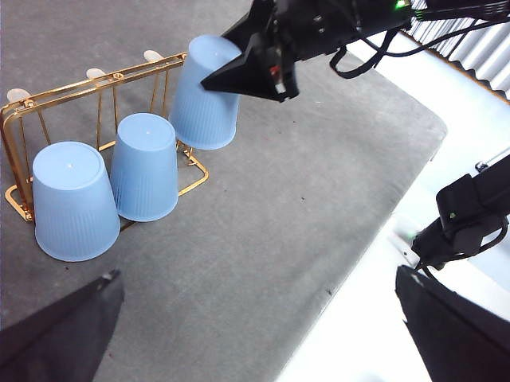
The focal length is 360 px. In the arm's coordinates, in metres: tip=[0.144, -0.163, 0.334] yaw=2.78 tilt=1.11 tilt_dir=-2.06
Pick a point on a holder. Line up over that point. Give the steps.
Holder: at (16, 111)
Where the gripper would land: below the picture
Offset right in the picture ≈ -0.183 m
Offset up in the picture ≈ 0.197 m
Picture right, in the arm's axes = (cos(yaw), sin(yaw)) = (cos(2.78), sin(2.78)) = (-0.935, 0.354)
Picture up, in the arm's axes = (-sin(yaw), cos(yaw)) = (-0.354, -0.935)
Move = offset right × picture right + offset up × picture up = -0.183 × (-0.935, 0.354) + 0.197 × (-0.354, -0.935) = (0.101, -0.249) m
Goal = tip + move = (0.144, -0.163) + (0.101, -0.249) = (0.245, -0.412) m
Distance to move = √(0.101² + (-0.249)²) = 0.269 m
Lined up already (within 0.02 m)? 0.269 ≥ 0.02, so no
